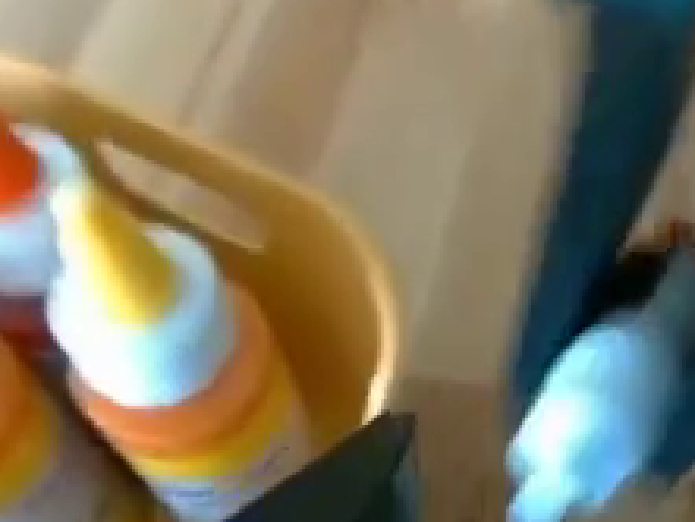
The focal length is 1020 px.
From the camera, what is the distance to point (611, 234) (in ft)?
0.445

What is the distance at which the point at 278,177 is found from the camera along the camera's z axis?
0.682 feet

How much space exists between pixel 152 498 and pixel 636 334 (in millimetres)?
150

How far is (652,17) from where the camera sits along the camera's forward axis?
13.2 centimetres

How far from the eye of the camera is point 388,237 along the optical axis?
293 millimetres

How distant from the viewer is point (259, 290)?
0.745 feet

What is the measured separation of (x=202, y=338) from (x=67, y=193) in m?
0.031

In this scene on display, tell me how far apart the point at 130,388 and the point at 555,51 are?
19.9 centimetres

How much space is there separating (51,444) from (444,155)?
148mm

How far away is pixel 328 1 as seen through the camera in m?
0.352

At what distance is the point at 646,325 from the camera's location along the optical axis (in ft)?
0.441

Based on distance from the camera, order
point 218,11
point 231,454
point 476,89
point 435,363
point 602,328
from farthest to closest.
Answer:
1. point 218,11
2. point 476,89
3. point 435,363
4. point 231,454
5. point 602,328

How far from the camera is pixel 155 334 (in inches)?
6.77

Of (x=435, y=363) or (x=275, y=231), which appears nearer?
(x=275, y=231)

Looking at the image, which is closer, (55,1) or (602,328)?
(602,328)

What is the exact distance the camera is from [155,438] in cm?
18.3

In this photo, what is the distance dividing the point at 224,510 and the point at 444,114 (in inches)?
5.99

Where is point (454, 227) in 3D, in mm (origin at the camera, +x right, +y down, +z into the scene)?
(31, -9, 291)

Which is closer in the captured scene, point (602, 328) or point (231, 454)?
point (602, 328)

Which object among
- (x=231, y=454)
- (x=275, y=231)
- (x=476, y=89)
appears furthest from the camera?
(x=476, y=89)

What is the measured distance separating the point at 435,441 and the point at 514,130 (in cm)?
10.4

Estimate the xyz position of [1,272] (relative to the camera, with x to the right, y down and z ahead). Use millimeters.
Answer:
(-58, 2, 185)

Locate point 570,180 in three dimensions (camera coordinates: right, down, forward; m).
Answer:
(0.031, -0.011, 0.137)
